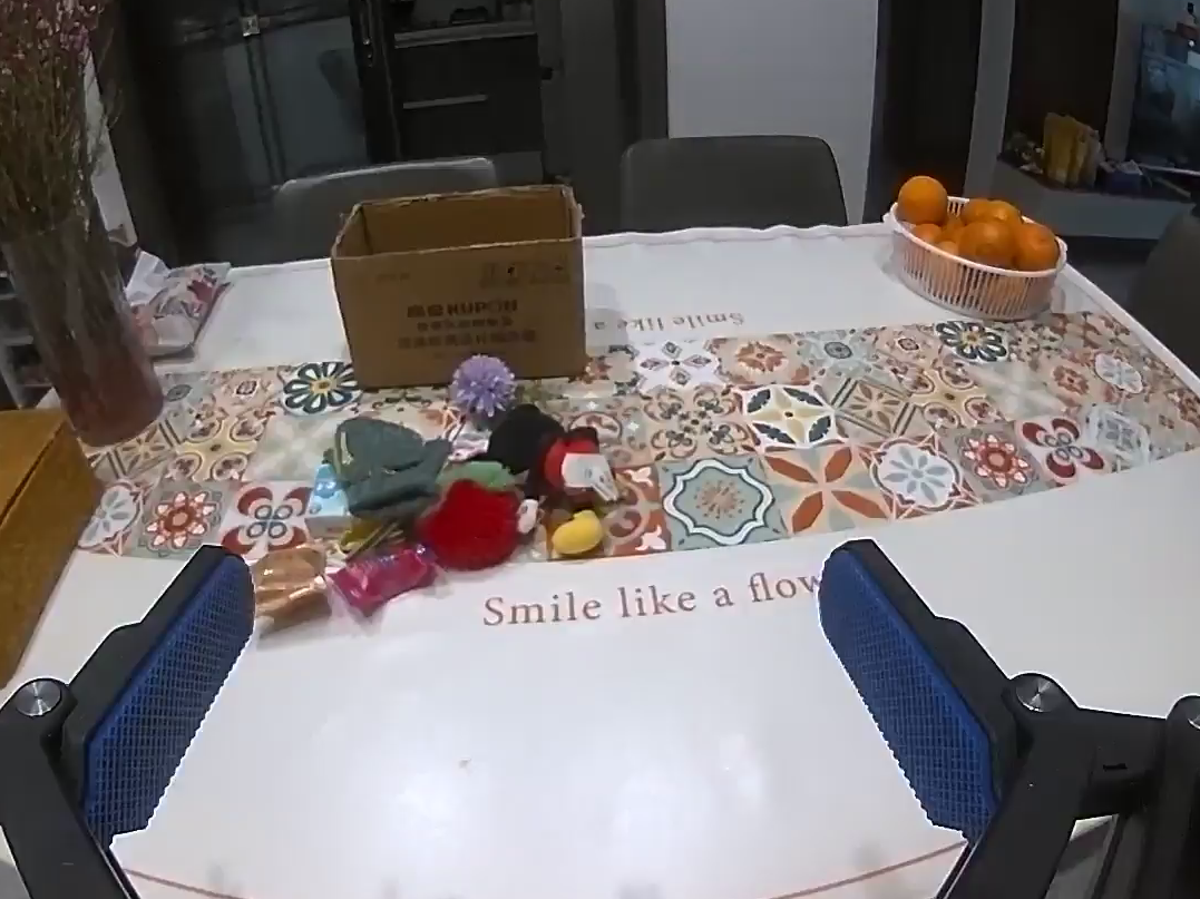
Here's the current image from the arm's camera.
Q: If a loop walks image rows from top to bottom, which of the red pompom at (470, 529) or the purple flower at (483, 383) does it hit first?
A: The purple flower
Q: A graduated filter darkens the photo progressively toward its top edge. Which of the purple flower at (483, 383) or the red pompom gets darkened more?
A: The purple flower
